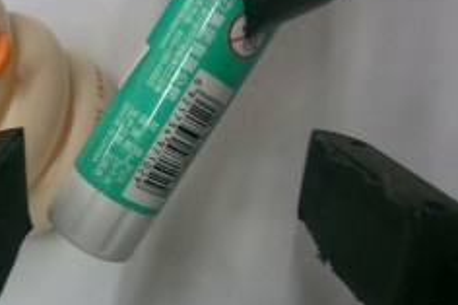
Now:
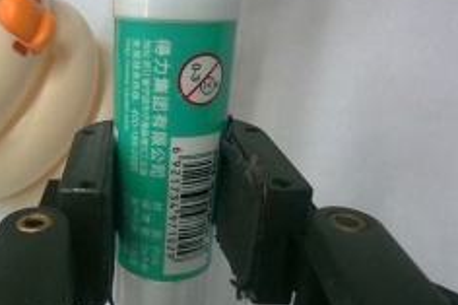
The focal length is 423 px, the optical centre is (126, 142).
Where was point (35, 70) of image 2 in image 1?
out of view
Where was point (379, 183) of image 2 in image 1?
hidden
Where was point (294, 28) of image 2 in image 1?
hidden
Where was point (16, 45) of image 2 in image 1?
out of view
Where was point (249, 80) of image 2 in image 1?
hidden
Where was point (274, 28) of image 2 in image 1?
hidden
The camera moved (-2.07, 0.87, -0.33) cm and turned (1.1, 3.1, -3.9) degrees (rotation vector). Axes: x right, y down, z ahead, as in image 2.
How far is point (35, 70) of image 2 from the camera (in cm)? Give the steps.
Same point in image 1: out of view, so can't triangulate
Estimated depth ~ 15.4 cm
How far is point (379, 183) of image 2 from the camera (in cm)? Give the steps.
Same point in image 1: hidden, so can't triangulate
Estimated depth ~ 14.2 cm
